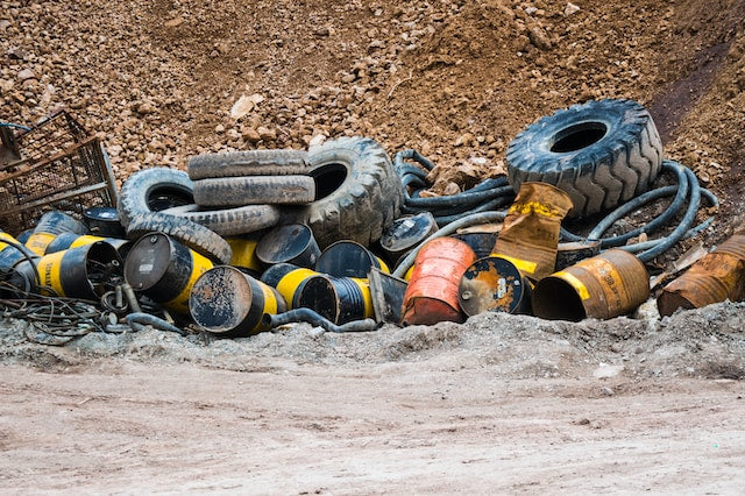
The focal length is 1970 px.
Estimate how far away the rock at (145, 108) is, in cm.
2712.5
